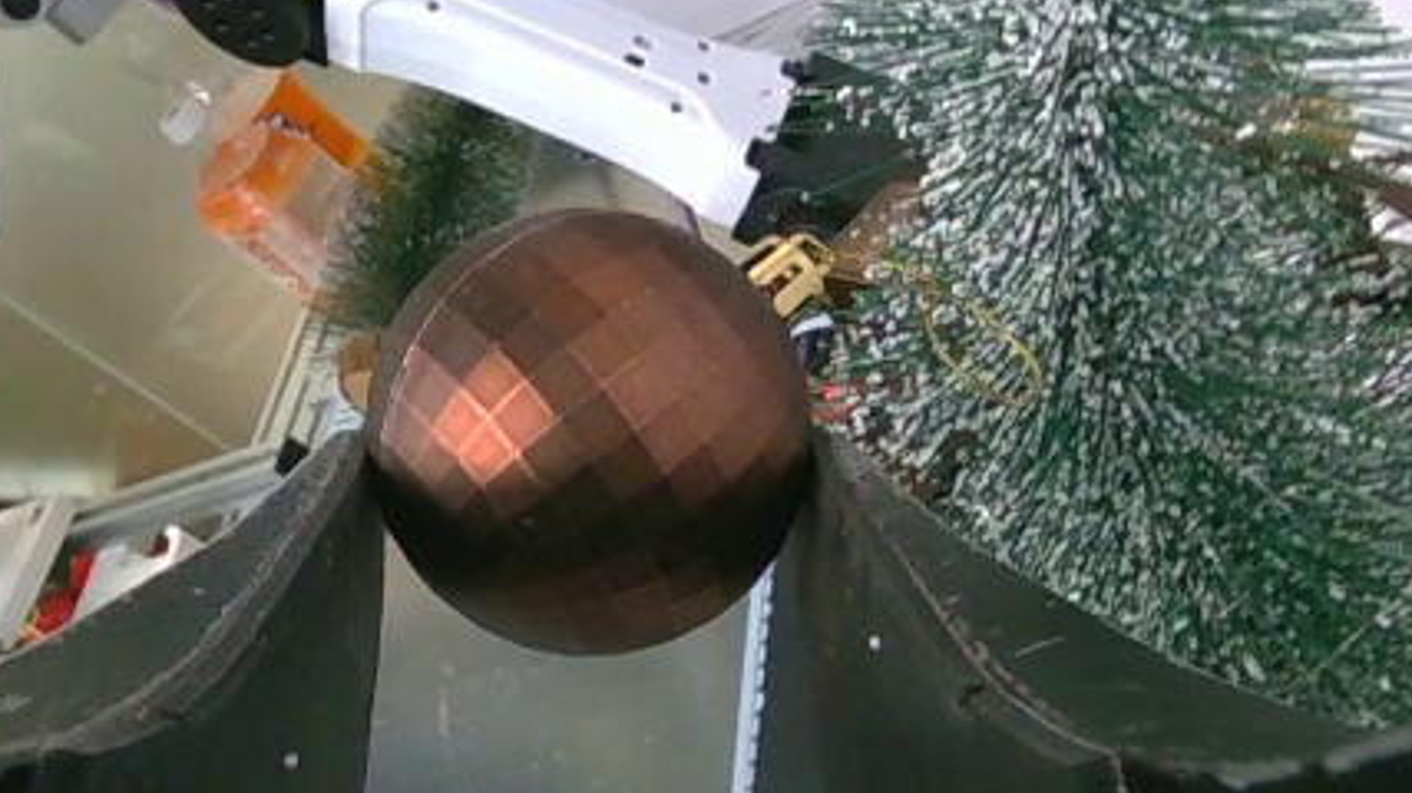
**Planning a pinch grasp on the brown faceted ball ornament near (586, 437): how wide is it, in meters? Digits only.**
0.05

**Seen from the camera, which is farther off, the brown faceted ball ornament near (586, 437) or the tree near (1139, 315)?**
tree

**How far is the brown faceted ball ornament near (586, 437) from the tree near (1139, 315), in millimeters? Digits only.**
101

